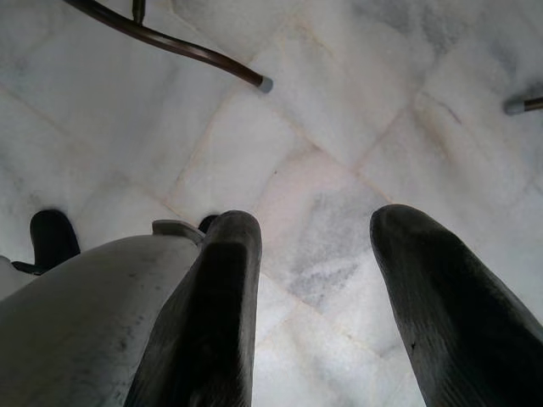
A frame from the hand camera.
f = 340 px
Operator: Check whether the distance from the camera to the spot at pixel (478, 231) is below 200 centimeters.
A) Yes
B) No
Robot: A
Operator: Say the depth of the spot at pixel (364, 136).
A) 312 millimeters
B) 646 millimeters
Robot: B
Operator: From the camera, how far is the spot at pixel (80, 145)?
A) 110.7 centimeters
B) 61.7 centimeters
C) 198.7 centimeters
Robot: B
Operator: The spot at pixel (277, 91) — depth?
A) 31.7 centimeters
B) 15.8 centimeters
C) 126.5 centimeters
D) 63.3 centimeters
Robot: D
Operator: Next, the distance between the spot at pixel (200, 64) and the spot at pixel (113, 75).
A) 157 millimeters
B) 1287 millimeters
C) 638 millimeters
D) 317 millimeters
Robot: A
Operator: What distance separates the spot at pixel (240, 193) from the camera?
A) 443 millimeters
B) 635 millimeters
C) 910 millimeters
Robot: B
